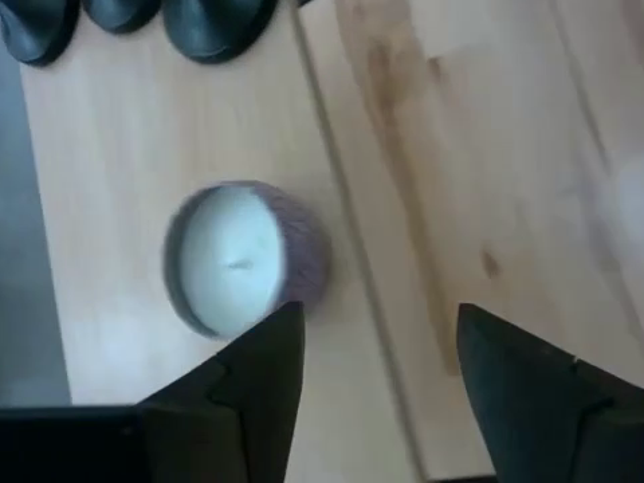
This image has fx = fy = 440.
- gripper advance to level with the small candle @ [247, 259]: 2.2 inches
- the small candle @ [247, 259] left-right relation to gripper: Left
